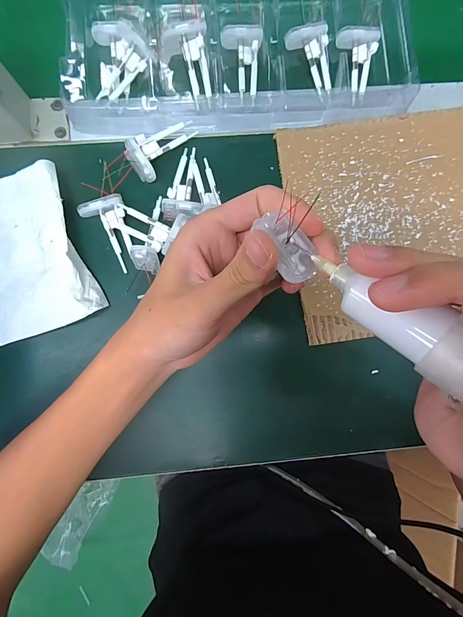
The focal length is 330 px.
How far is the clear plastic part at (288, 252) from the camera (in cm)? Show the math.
Opposite edges: (268, 213), (307, 280)
Actual span ~ 3.7 cm
Span in the image = sqrt((307 - 268)**2 + (280 - 213)**2) = 78 px
Distance from the camera = focal length * actual span / span in the image = 330 * 3.7 / 78 = 15.7 cm
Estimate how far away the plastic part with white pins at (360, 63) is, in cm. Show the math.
Opposite edges: (353, 26), (353, 104)
Actual span ~ 7.2 cm
Span in the image = 104 - 26 = 78 px
Distance from the camera = focal length * actual span / span in the image = 330 * 7.2 / 78 = 30.5 cm
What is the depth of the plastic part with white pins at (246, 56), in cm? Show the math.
Opposite edges: (249, 25), (241, 96)
Actual span ~ 6.6 cm
Span in the image = sqrt((249 - 241)**2 + (96 - 25)**2) = 71 px
Distance from the camera = focal length * actual span / span in the image = 330 * 6.6 / 71 = 30.7 cm
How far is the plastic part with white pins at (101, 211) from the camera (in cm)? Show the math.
Opposite edges: (76, 207), (127, 273)
Actual span ~ 7.2 cm
Span in the image = sqrt((127 - 76)**2 + (273 - 207)**2) = 83 px
Distance from the camera = focal length * actual span / span in the image = 330 * 7.2 / 83 = 28.6 cm
